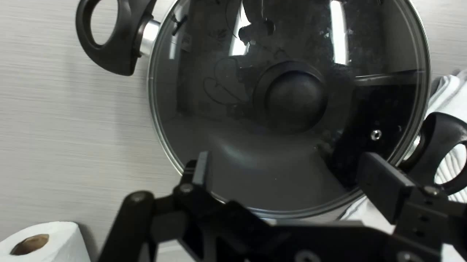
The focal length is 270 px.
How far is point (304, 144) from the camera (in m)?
0.334
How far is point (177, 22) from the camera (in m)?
0.249
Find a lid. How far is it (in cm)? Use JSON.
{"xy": [289, 79], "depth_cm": 18.3}
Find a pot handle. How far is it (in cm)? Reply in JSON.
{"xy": [115, 55], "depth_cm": 23.5}
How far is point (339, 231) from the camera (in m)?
0.095
